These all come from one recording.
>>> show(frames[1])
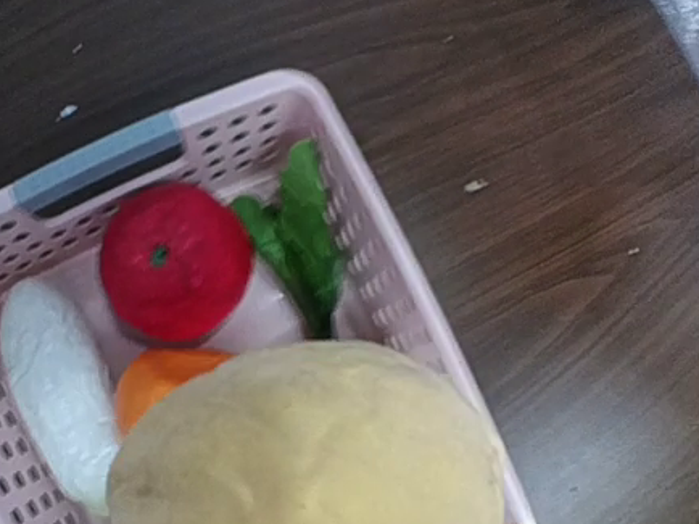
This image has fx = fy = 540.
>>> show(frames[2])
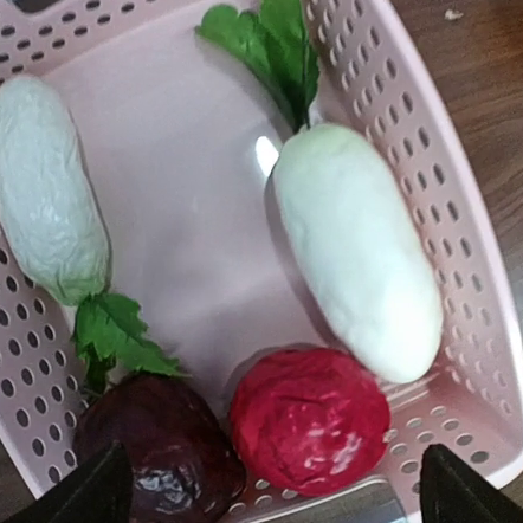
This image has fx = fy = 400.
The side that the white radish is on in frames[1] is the left.
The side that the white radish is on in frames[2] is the right.
